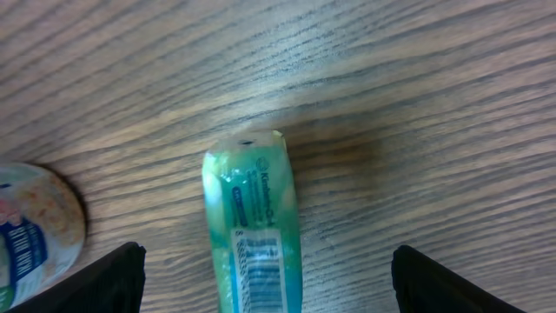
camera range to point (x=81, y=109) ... 0.143 m
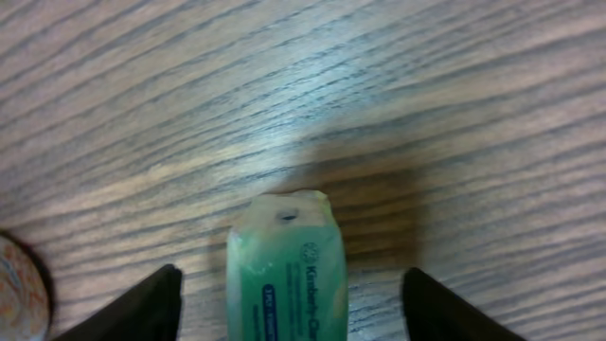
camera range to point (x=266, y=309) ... 0.068 m
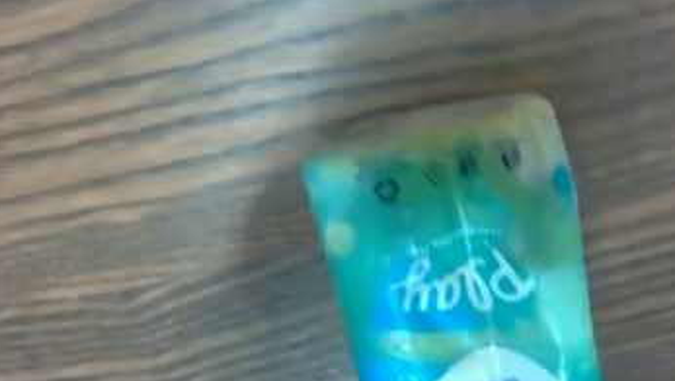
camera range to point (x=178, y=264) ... 0.159 m
